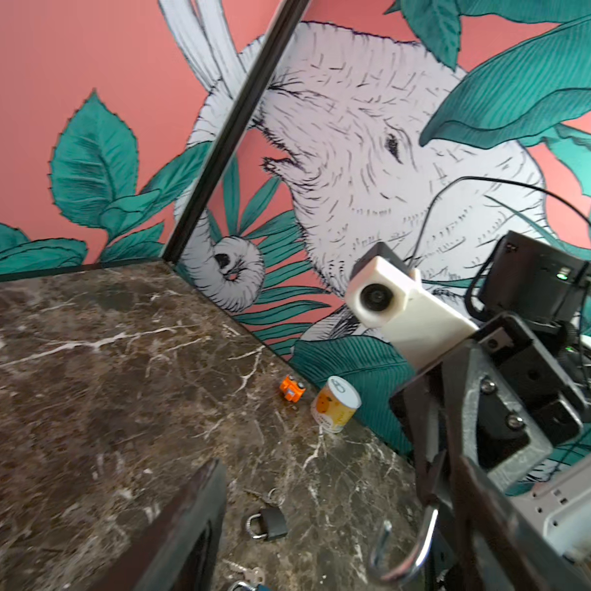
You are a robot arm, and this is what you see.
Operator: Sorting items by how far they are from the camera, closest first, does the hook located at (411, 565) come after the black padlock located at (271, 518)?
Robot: No.
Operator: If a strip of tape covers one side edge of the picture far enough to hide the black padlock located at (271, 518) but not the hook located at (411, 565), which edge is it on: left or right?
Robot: Left.
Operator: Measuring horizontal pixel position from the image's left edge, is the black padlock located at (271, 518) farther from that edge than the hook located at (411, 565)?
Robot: No.
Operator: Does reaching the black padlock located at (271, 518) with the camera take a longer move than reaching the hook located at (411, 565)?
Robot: Yes.
